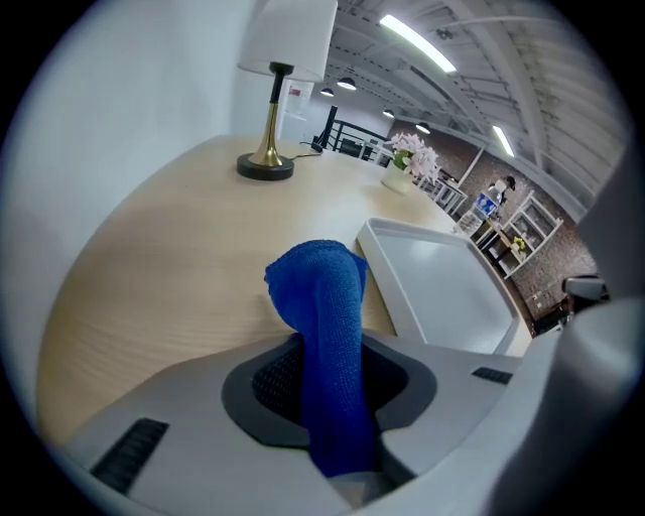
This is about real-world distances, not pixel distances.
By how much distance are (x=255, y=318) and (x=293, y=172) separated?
34.4 cm

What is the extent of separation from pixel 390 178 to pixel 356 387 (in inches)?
22.59

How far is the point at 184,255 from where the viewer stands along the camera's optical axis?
0.13 m

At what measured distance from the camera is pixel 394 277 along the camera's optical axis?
0.488 feet

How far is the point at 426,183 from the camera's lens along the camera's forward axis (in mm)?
3570

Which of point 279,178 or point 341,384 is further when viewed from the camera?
point 279,178

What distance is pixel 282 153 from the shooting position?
1.433 ft

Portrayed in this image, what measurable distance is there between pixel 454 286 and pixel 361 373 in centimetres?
23.4

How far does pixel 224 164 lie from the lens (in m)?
0.29

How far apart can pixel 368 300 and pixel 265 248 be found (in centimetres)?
13.0

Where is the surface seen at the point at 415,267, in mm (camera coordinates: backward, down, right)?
(-201, 18, 134)

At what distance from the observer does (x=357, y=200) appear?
33.1 cm

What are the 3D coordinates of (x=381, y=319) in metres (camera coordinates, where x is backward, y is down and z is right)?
(-0.146, 0.068, 0.061)

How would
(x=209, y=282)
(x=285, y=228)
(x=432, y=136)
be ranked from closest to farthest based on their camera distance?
1. (x=209, y=282)
2. (x=285, y=228)
3. (x=432, y=136)

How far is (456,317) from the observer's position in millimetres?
159

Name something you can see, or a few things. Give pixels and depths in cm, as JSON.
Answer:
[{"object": "cloth", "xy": [323, 291], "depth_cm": 9.4}]

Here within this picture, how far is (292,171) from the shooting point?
1.067ft

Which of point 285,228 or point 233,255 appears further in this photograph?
point 285,228
